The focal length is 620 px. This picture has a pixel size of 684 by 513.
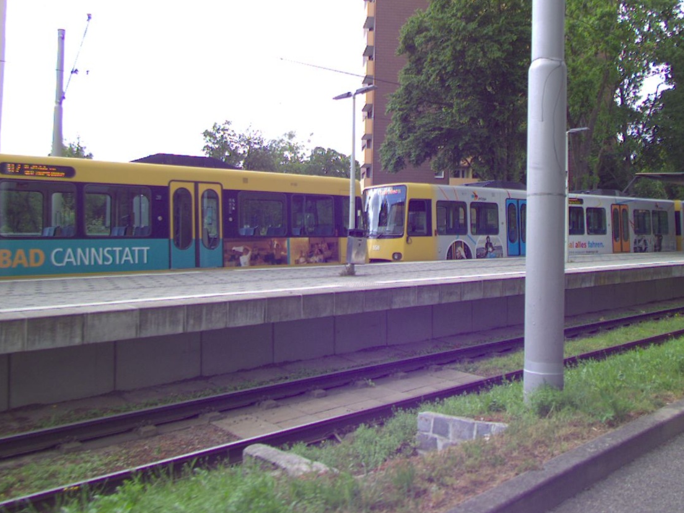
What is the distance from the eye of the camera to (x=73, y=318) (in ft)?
21.8

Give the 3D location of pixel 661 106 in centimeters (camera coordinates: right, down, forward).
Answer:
(2204, -997, 4254)

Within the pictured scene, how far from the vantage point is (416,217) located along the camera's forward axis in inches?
782

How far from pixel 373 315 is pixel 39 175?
24.6 feet

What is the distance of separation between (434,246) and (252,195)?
20.2ft

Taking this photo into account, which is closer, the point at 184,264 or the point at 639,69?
the point at 184,264

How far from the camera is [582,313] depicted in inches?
581

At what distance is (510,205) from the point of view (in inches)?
1045

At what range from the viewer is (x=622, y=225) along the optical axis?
27.3m

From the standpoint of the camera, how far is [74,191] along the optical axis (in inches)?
505

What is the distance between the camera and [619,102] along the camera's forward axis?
41498 mm

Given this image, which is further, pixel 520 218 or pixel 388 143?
pixel 388 143

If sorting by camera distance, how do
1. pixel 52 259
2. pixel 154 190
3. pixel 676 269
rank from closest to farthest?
1. pixel 52 259
2. pixel 154 190
3. pixel 676 269

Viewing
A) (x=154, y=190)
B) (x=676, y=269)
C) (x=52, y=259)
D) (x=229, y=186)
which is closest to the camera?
(x=52, y=259)

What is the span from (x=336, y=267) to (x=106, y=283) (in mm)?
5933

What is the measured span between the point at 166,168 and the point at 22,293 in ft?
19.0

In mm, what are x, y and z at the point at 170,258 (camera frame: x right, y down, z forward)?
(-4036, 37, 14335)

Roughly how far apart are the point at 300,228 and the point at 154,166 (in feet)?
19.4

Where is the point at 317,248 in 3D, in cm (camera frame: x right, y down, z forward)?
(-70, -22, 1724)

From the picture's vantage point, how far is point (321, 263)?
1680 cm

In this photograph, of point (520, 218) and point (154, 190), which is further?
point (520, 218)

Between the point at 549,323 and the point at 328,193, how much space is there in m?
7.07

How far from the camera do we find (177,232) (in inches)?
569
